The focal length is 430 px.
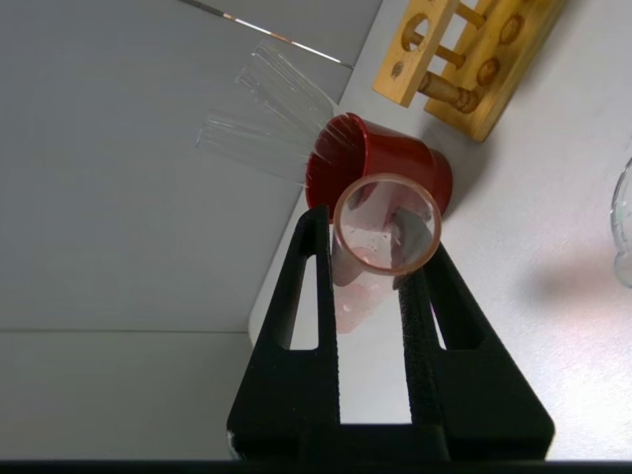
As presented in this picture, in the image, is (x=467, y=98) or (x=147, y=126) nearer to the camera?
(x=467, y=98)

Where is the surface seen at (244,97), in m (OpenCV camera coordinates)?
(-0.075, -0.148, 0.450)

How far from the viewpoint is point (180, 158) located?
463 mm

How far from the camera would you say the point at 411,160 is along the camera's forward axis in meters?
0.30

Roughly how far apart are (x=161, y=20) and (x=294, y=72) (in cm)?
13.4

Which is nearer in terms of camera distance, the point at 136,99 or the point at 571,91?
the point at 571,91

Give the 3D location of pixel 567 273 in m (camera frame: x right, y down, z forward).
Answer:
(0.148, 0.022, 0.246)

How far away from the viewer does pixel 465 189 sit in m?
0.32

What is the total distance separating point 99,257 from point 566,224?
0.47m

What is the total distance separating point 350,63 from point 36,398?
593 millimetres

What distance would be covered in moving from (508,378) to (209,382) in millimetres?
687

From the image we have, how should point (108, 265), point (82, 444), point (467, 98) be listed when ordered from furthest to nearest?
point (82, 444)
point (108, 265)
point (467, 98)

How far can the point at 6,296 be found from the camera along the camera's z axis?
47.6cm

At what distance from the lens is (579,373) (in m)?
0.23

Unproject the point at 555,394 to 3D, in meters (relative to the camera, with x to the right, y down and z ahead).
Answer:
(0.140, 0.092, 0.243)

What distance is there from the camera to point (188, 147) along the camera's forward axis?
459 mm

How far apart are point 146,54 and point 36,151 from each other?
14.0cm

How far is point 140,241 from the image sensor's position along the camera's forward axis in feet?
1.64

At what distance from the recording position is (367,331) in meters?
0.40

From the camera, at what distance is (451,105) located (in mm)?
300

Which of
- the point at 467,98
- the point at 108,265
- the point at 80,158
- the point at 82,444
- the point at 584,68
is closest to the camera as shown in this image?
the point at 584,68

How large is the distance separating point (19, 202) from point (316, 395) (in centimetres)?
46.2

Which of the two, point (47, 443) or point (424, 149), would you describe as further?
point (47, 443)
